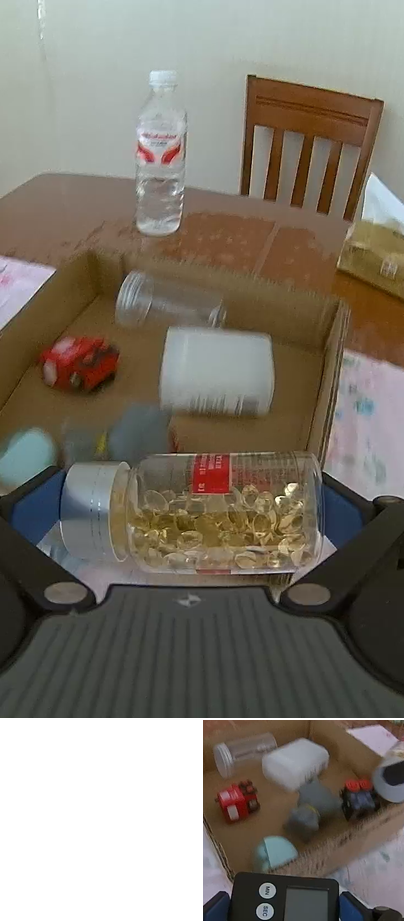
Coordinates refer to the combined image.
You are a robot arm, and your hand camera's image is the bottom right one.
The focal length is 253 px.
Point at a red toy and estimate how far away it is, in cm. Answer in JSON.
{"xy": [238, 804], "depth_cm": 29.7}
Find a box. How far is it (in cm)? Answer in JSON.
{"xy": [359, 853], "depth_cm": 29.8}
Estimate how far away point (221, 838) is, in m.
0.299
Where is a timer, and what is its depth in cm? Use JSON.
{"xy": [282, 918], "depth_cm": 14.0}
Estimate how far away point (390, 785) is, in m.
0.200
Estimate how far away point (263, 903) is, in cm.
14.4
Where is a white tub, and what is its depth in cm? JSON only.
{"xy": [295, 765], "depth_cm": 33.3}
